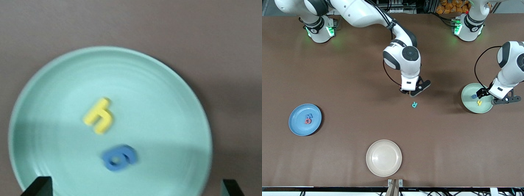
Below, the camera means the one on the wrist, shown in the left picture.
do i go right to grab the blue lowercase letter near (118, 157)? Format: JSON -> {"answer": false}
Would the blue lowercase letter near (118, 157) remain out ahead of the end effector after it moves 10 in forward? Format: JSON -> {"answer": false}
